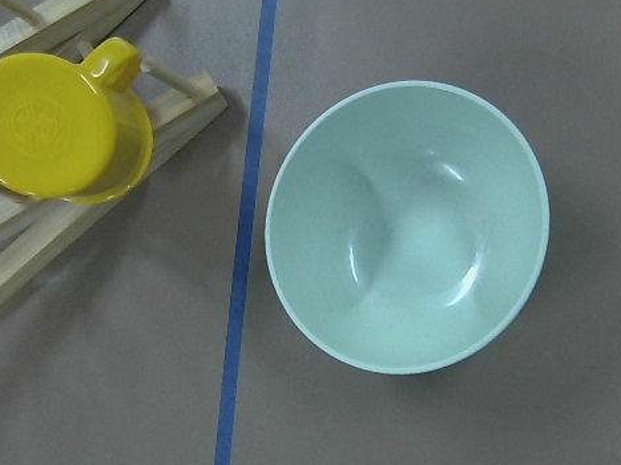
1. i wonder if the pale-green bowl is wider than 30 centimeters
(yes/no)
No.
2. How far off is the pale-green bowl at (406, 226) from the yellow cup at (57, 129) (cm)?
17.5
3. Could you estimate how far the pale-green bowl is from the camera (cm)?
33.5
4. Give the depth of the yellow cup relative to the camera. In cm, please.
29.1
